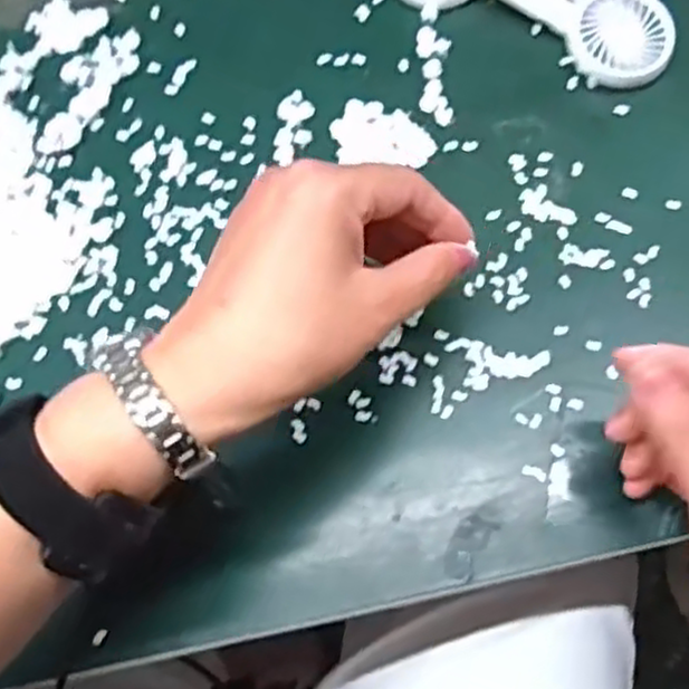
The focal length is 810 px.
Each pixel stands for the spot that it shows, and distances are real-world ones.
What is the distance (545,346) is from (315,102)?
0.189m

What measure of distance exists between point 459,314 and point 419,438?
0.068 m

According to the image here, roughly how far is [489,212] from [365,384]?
0.374 ft

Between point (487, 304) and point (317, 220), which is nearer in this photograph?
point (317, 220)

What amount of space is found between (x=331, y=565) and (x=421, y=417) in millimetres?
83

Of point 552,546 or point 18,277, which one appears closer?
point 552,546

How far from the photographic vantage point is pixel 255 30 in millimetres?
490

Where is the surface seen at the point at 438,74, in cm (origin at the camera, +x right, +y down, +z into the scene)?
(5.4, -15.1, 46.0)

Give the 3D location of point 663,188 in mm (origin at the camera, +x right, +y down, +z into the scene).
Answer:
(171, -83, 420)

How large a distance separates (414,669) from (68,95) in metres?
0.386

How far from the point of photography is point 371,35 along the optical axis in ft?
1.570

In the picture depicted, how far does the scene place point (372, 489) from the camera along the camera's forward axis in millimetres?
390

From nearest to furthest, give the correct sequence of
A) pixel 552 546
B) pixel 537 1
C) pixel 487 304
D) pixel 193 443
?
1. pixel 193 443
2. pixel 552 546
3. pixel 487 304
4. pixel 537 1

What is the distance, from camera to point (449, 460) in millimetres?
386

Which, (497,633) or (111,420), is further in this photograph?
(497,633)

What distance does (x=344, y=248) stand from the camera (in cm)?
29.6

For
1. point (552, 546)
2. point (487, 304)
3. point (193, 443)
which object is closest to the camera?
point (193, 443)

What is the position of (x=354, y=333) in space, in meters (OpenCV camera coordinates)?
(0.005, -0.004, 0.301)

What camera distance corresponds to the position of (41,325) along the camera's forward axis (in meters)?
0.442

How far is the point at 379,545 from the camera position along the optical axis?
0.379m

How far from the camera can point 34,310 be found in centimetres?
44.2

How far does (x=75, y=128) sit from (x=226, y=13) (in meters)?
0.110

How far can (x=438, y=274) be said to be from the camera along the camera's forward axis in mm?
326
